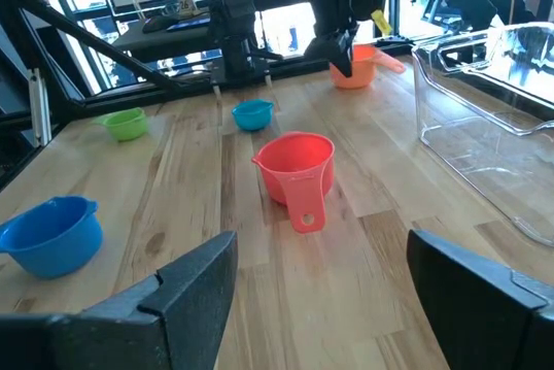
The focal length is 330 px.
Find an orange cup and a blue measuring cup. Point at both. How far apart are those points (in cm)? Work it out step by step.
Orange cup: at (369, 57), depth ≈ 58.7 cm
Blue measuring cup: at (69, 240), depth ≈ 29.3 cm
Gap in the image plane ≈ 43.1 cm
Depth gap = 58.7 - 29.3 = 29.4 cm
Straight-line distance = √(gap in the image plane² + depth gap²) = √(43.1² + 29.4²) = 52.2 cm
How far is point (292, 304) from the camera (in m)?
0.251
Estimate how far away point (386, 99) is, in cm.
53.9
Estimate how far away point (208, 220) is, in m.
0.350
